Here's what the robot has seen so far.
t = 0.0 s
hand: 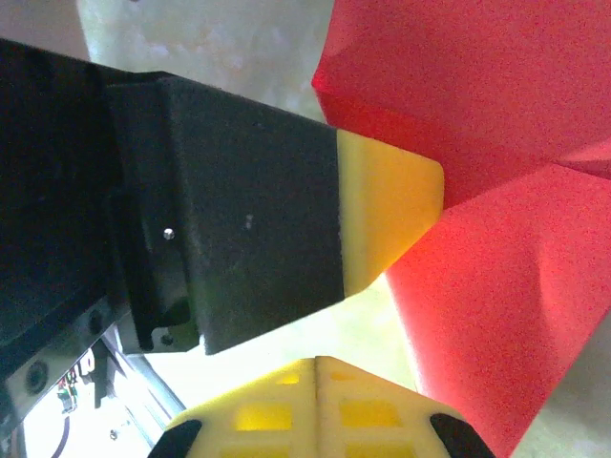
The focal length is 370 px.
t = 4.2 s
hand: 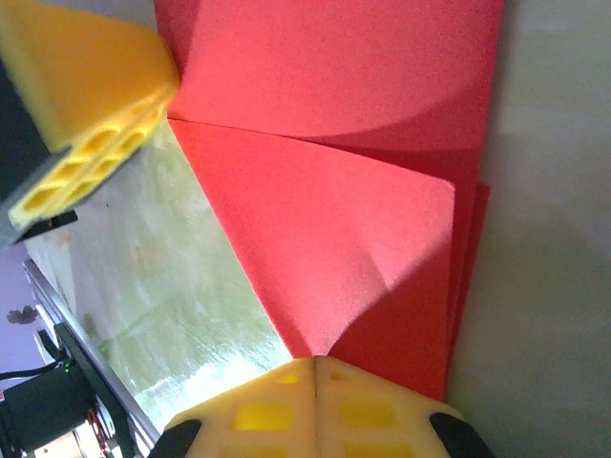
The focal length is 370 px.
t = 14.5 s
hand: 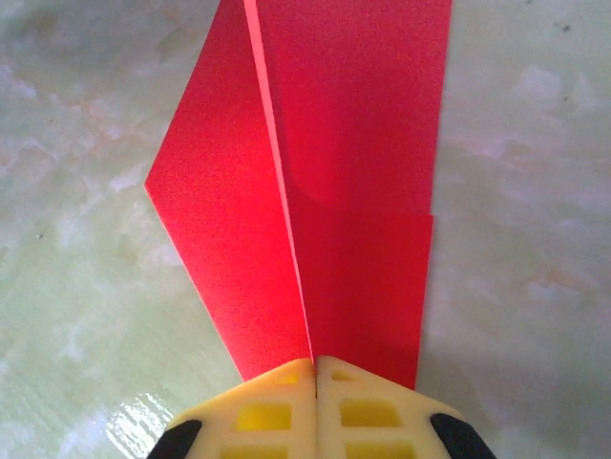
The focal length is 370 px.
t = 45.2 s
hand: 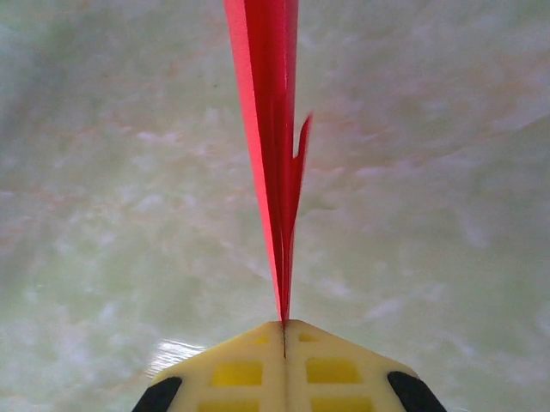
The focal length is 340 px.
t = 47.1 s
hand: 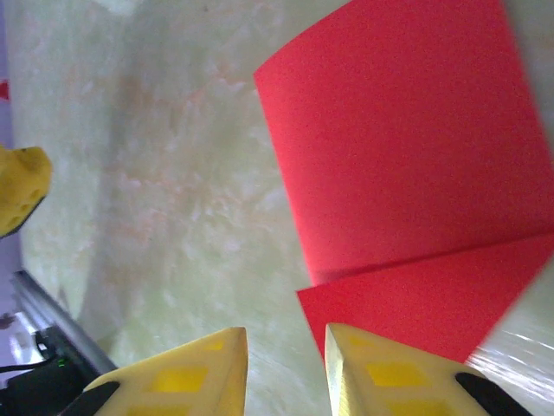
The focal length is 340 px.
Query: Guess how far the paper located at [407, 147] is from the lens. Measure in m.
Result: 0.130 m
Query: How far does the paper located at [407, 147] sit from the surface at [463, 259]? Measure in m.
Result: 0.046 m
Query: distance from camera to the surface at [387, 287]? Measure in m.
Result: 0.136 m
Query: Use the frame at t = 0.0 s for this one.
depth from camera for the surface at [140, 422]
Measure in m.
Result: 0.281 m
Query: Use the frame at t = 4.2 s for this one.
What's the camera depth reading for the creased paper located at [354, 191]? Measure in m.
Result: 0.071 m
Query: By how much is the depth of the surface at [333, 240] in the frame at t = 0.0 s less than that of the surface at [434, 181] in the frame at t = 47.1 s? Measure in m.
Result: 0.048 m
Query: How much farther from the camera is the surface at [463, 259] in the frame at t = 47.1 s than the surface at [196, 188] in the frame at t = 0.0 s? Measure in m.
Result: 0.047 m
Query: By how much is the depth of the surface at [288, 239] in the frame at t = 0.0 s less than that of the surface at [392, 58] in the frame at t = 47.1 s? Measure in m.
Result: 0.056 m
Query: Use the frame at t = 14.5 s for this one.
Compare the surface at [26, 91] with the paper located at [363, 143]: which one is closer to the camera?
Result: The paper located at [363, 143]
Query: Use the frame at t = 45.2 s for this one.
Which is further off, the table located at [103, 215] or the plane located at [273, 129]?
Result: The table
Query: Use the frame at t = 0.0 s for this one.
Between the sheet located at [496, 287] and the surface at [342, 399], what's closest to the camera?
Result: The surface at [342, 399]
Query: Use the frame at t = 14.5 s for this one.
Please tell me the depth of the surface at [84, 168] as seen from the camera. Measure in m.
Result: 0.146 m
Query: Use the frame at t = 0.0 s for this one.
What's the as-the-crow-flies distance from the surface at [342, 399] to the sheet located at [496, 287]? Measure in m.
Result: 0.053 m
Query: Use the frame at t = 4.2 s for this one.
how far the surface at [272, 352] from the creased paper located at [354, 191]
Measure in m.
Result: 0.062 m
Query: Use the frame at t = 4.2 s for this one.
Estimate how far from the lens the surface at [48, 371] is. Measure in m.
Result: 0.357 m
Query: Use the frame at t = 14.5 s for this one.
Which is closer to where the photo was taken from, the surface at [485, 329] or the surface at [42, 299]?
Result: The surface at [485, 329]
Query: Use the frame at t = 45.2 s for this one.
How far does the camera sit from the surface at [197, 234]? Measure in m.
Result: 0.250 m
